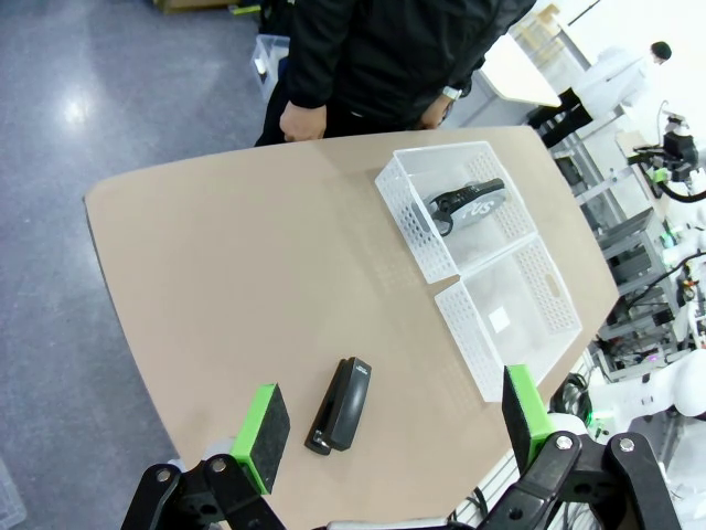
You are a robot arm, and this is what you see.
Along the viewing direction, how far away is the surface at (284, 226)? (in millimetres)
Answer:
Approx. 528 mm.
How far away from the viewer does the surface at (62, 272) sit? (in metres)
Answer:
Approx. 1.082 m.
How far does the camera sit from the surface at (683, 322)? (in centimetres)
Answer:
Approx. 194.4 cm.
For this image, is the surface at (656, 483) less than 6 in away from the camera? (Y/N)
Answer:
Y.
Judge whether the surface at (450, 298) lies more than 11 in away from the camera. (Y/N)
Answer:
Y.
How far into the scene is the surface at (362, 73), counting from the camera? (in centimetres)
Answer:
Approx. 69.2 cm.
